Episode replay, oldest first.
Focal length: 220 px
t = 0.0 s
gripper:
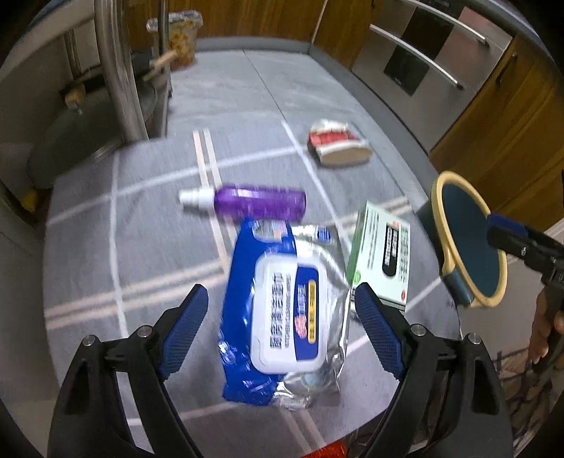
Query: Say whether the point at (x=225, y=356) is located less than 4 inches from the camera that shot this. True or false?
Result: false
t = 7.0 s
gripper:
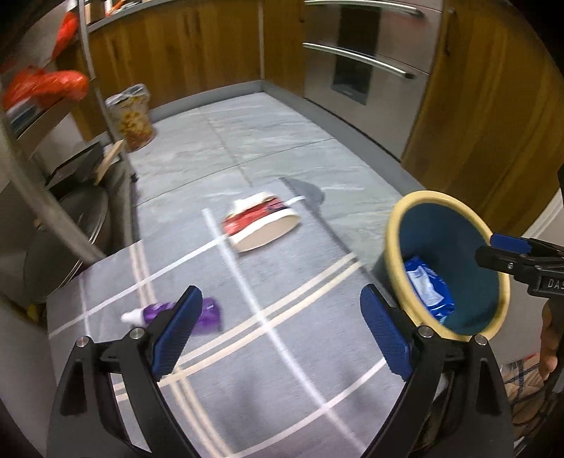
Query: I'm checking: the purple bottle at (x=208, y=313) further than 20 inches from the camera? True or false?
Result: false
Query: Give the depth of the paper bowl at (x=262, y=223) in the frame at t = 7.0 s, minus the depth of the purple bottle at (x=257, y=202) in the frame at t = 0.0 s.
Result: 2.3 inches
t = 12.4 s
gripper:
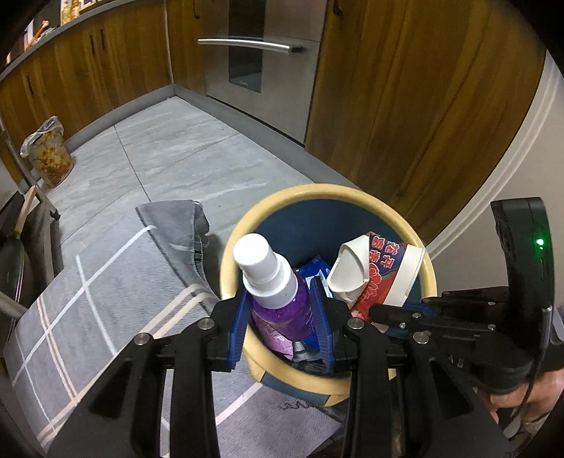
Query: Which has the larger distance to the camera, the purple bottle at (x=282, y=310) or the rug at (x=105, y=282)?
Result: the rug
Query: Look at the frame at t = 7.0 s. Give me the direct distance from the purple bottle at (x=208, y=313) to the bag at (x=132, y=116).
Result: roughly 39.8 inches
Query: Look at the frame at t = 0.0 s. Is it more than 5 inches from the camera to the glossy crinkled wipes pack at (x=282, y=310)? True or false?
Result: true
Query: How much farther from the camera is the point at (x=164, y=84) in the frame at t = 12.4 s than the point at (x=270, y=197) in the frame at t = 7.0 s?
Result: 26.0 inches
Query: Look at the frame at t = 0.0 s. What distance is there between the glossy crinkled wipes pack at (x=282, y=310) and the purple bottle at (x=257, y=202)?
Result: roughly 4.0 inches
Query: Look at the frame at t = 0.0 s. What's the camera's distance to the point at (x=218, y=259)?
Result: roughly 7.8 inches
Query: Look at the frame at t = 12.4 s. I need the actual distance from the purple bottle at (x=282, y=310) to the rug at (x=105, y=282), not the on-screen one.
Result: roughly 10.3 inches
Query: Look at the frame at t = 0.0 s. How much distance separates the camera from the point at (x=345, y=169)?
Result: roughly 11.1 inches
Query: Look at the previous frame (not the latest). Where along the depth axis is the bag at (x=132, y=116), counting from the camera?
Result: roughly 28.5 inches
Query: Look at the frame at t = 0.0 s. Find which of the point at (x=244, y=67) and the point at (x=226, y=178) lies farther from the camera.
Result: the point at (x=244, y=67)
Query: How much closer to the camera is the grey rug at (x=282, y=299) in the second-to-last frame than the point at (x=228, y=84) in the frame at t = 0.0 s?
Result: 19.3 inches
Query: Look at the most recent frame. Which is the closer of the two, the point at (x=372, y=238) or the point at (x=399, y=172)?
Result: the point at (x=372, y=238)
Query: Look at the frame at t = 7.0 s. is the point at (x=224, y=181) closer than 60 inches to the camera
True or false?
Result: true
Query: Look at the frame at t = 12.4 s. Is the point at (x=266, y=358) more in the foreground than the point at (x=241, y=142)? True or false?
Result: true
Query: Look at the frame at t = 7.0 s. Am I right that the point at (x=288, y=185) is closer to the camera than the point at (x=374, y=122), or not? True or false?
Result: true
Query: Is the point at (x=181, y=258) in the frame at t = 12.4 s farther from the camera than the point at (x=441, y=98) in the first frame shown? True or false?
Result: false
